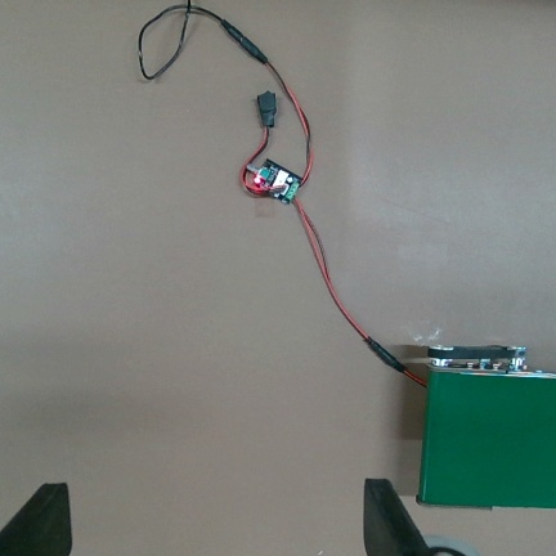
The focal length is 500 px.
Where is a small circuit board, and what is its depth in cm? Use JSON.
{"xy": [282, 183], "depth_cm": 57.9}
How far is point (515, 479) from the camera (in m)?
0.548
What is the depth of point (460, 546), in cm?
62.5
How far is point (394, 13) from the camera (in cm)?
57.4
